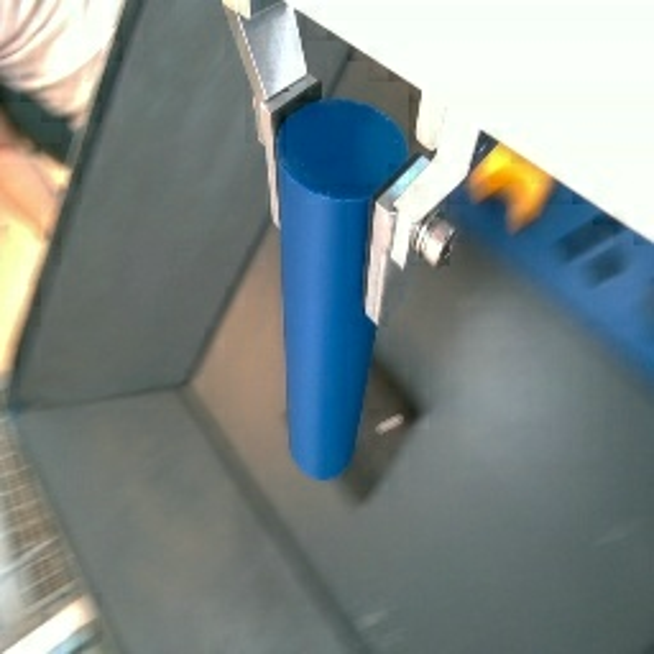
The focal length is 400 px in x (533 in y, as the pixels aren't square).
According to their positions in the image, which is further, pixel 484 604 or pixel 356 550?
pixel 356 550

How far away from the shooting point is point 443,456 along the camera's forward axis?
434 mm

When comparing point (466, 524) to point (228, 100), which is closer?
point (466, 524)

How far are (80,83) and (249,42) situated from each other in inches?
32.19

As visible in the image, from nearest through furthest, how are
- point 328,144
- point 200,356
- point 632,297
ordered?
1. point 328,144
2. point 632,297
3. point 200,356

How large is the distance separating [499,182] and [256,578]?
433mm

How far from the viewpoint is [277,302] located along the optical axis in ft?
1.720

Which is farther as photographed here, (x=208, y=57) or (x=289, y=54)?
(x=208, y=57)

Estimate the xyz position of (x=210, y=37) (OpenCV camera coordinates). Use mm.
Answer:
(-121, -241, 438)

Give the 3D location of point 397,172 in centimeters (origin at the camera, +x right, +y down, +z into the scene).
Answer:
(2.2, -3.2, 11.1)

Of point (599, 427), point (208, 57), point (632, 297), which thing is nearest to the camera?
point (632, 297)

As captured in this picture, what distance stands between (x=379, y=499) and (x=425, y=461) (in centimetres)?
6.7

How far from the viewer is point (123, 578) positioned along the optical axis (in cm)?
48.7

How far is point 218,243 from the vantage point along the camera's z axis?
1.716 feet

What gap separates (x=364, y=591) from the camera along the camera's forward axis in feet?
1.568

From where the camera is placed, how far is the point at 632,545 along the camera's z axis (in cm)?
36.0

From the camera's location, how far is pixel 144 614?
47.2 centimetres

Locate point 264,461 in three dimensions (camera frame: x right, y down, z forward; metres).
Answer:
(-0.075, 0.136, 0.539)

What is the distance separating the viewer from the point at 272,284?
0.527 m

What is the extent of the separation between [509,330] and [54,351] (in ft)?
1.874

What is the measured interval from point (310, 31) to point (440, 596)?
498 mm

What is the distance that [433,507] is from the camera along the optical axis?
440mm

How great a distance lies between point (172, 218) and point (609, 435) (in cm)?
50.7
